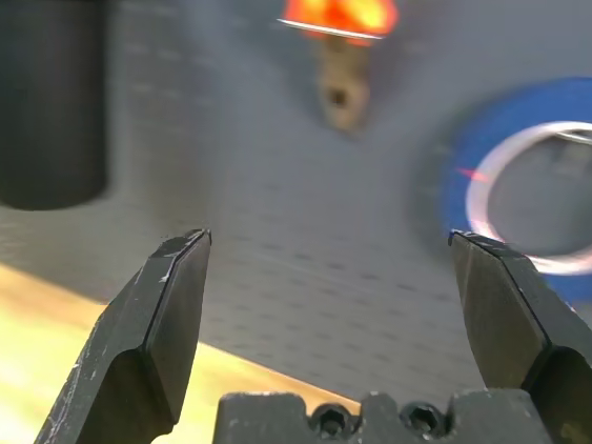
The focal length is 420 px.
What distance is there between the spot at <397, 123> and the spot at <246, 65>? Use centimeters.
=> 9.6 cm.
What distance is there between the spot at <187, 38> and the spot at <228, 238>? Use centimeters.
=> 14.2 cm.
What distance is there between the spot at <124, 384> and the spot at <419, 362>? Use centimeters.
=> 27.0 cm.
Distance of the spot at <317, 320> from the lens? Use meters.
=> 0.325 m.
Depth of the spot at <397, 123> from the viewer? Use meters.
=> 0.231 m.
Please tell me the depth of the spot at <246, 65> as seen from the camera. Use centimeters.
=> 24.7 cm.
